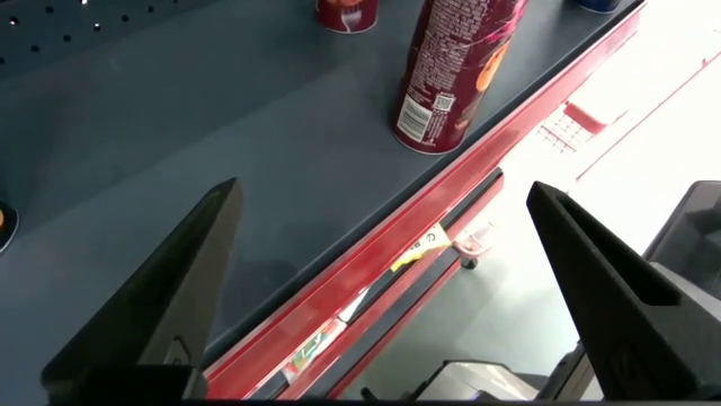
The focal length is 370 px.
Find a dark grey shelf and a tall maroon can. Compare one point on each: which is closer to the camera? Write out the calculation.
Dark grey shelf: pixel (203, 124), depth ≈ 28.5 cm
Tall maroon can: pixel (452, 68), depth ≈ 23.7 cm
Depths: 23.7 < 28.5
Closer to the camera: tall maroon can
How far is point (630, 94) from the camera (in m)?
0.684
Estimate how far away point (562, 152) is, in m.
0.745
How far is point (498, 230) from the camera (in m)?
1.215
